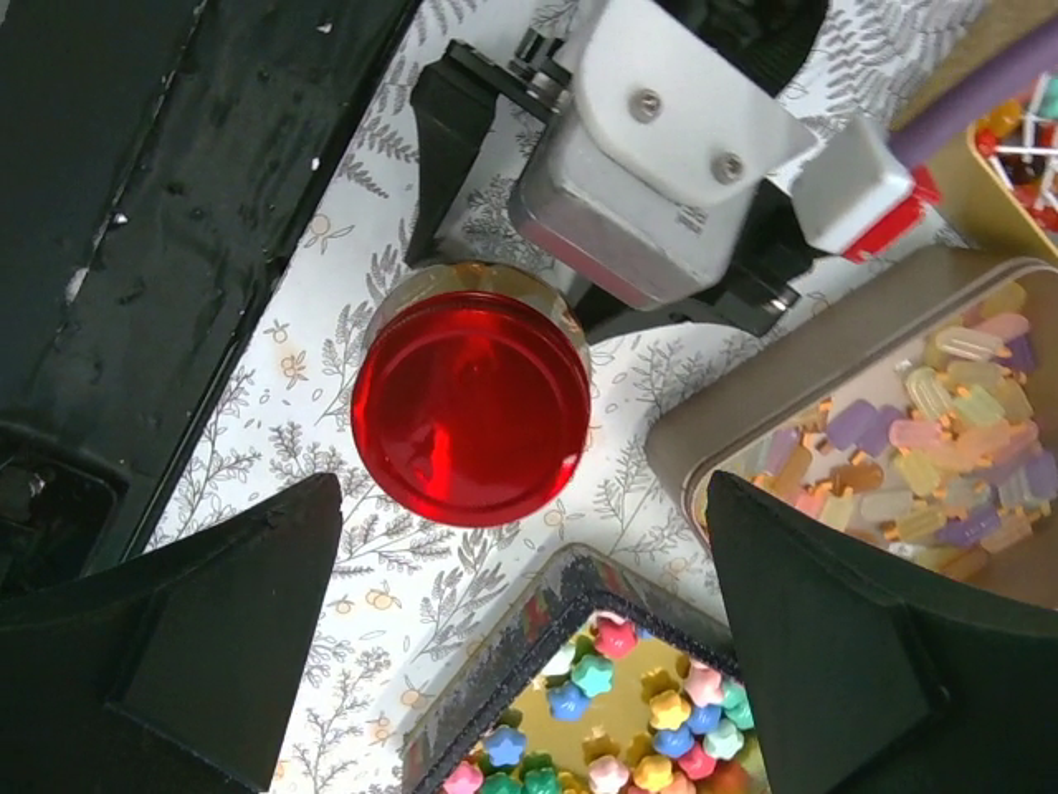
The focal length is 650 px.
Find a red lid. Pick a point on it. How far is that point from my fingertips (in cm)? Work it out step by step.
Where the fingertips would meet: at (523, 488), depth ≈ 14.9 cm
Red lid: at (471, 401), depth ≈ 16.8 cm
Ahead = object depth − fingertip depth = 16.8 − 14.9 = 1.9 cm
Right of the fingertips ≈ -1.4 cm
Down from the fingertips ≈ -2.0 cm
Straight-line distance = √(ahead² + right² + down²) = √(1.9² + (-1.4)² + (-2.0)²) = 3.1 cm
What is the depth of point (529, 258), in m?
0.288
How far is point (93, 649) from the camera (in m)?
0.065
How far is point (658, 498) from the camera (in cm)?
33.8
